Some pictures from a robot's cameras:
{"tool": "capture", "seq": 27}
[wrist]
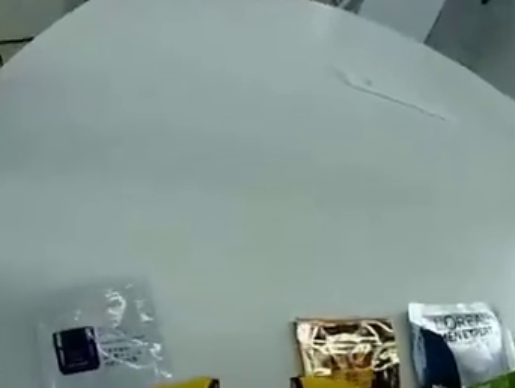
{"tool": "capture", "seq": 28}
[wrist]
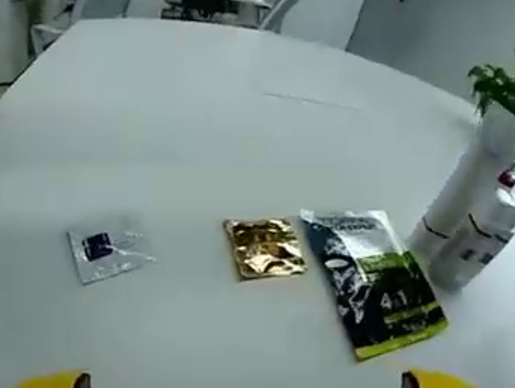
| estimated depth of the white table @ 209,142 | 39.1cm |
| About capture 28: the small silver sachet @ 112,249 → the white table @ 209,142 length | 19.7cm |
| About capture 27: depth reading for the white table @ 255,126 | 27.8cm |
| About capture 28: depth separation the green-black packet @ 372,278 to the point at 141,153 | 6.5cm |
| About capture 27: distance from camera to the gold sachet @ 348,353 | 15.6cm |
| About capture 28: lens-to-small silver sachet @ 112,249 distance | 23.8cm |
